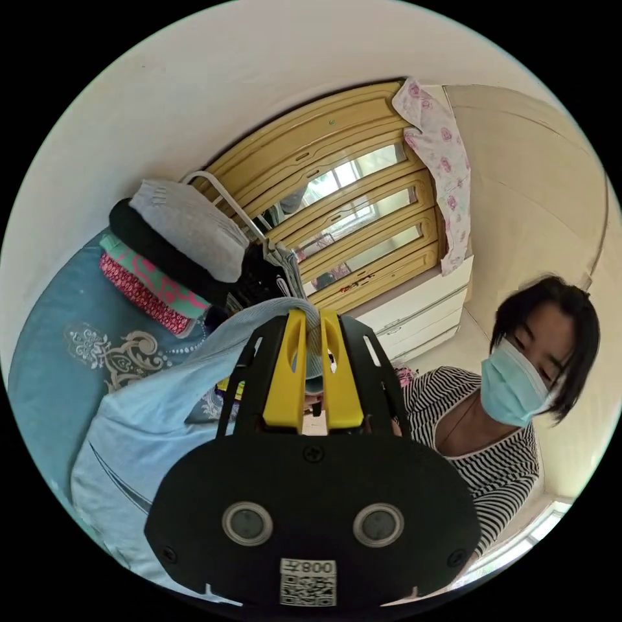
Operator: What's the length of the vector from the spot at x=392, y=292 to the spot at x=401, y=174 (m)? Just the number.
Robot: 1.323
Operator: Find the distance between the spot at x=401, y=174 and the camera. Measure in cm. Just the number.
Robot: 100.3
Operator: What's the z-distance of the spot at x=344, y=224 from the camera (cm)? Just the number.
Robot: 136.9
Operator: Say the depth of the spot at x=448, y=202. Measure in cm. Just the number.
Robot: 105.6
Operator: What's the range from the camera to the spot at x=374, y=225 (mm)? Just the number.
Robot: 1367
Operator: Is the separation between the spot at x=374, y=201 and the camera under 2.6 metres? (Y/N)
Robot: Y
